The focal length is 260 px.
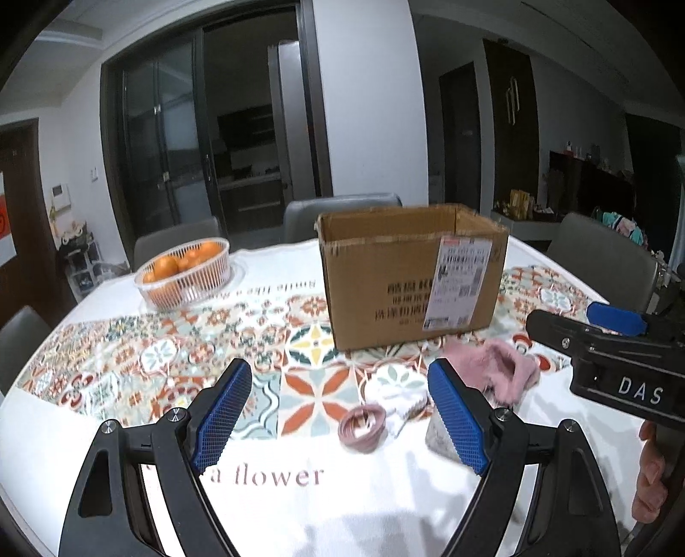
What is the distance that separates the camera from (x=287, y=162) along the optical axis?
1.534 metres

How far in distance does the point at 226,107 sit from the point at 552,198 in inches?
160.57

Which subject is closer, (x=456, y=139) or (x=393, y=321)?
(x=393, y=321)

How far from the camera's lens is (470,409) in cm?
7.5

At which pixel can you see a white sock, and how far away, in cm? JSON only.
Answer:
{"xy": [398, 394], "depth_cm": 24.9}

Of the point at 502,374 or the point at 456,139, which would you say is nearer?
the point at 502,374

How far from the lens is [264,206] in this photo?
3163mm

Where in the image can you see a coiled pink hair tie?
(360, 429)

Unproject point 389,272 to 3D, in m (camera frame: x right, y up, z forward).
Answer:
(0.054, 0.021, 0.279)

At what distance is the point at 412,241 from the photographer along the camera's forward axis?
0.264 metres

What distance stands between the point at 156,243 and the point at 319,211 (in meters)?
0.556

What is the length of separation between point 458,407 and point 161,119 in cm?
197.5

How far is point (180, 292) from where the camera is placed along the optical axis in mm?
463

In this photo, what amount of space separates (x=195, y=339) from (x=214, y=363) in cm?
8.2

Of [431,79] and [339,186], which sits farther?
[431,79]

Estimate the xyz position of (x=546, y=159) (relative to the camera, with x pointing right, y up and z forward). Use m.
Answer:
(2.277, 1.454, 1.943)

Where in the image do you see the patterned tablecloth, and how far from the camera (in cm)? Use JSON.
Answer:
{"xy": [317, 339], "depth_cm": 36.9}

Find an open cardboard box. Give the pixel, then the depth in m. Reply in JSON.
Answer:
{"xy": [411, 279], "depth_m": 0.286}

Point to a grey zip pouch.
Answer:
[441,437]

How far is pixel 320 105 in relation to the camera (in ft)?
3.833

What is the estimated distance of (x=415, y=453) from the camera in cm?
20.5

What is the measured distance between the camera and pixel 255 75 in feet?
7.923
